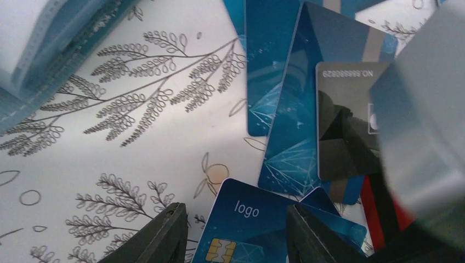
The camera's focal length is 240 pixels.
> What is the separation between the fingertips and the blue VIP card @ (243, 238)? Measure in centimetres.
My estimate: 1.2 centimeters.
